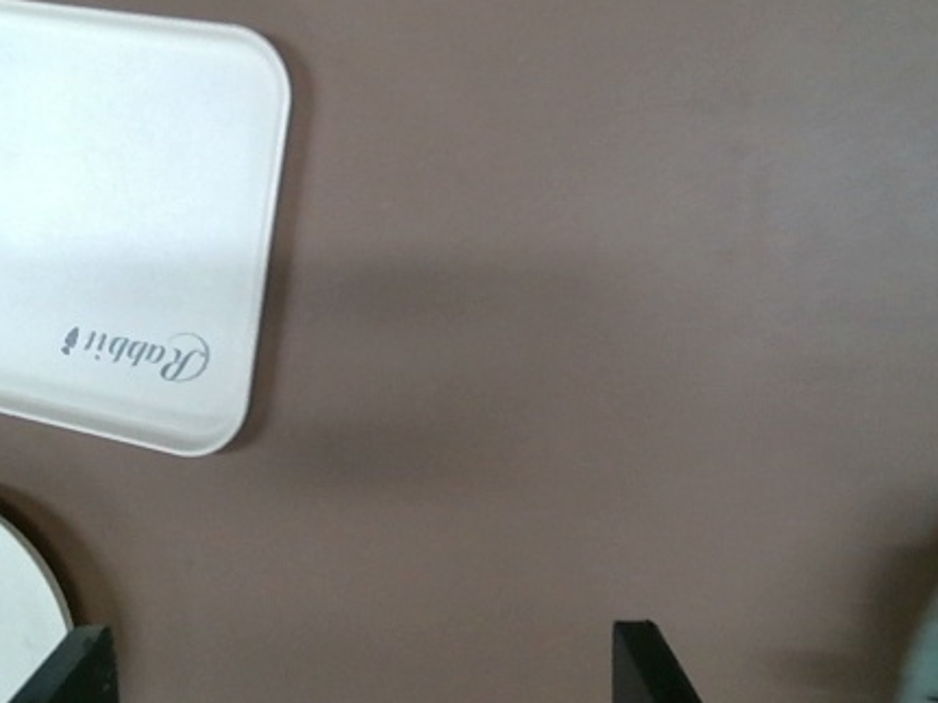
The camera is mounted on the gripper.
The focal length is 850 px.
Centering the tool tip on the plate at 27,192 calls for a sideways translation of 20 cm to the left.
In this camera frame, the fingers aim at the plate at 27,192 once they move up.
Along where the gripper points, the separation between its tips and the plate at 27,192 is 31 cm.
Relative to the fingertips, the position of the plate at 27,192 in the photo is higher.
